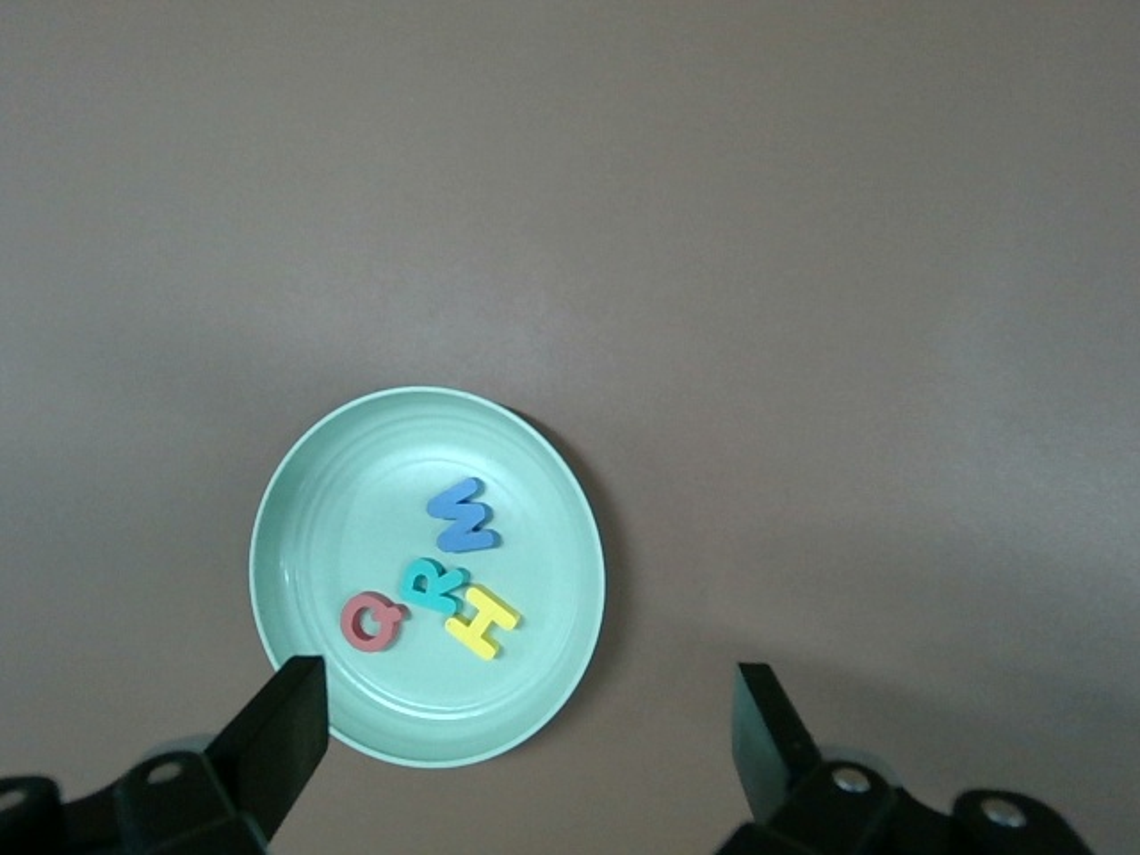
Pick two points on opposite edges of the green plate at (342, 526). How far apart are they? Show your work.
Physical span ~ 19.7 cm
Edge pixels: (308, 433), (549, 716)
Apparent span = sqrt((549 - 308)**2 + (716 - 433)**2) = 372 px
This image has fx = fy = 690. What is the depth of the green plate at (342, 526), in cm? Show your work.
Distance = focal length * physical span / apparent span = 690 * 19.7 / 372 = 36.5 cm
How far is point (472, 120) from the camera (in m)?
0.387
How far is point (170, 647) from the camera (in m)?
0.419
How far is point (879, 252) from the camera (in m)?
0.345
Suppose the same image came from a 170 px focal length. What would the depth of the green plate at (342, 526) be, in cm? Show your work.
Distance = focal length * physical span / apparent span = 170 * 19.7 / 372 = 9.0 cm
